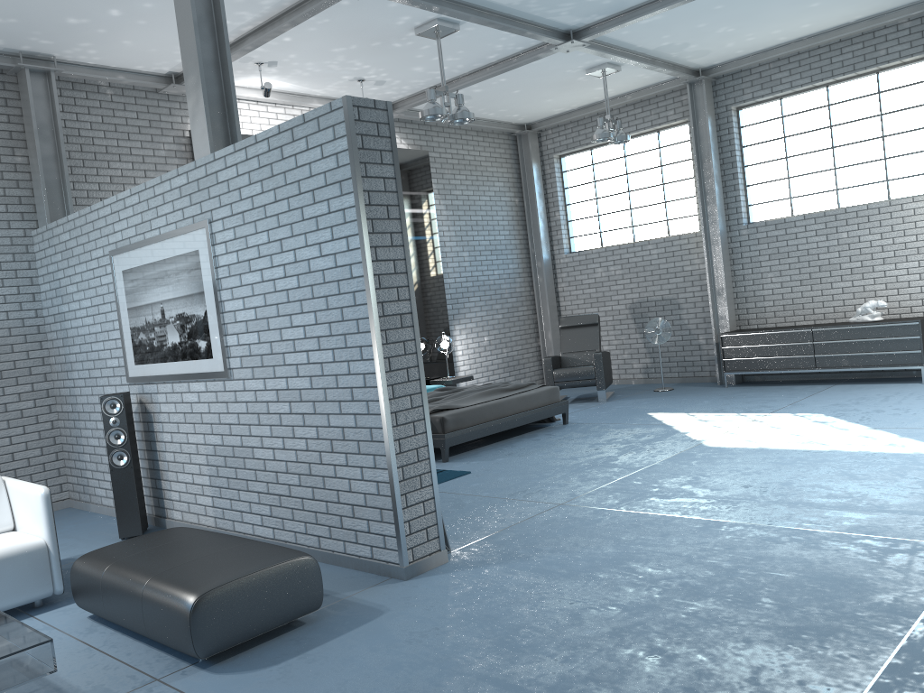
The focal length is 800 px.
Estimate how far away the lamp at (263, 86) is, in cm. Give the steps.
Opposite edges: (262, 61), (264, 97)
Actual span ≈ 35.6 cm
Span in pixels = sqrt((264 - 262)^2 + (97 - 61)^2) = 36 px
Depth = focal length * actual span / span in pixels = 800 * 35.6 / 36 = 791.1 cm
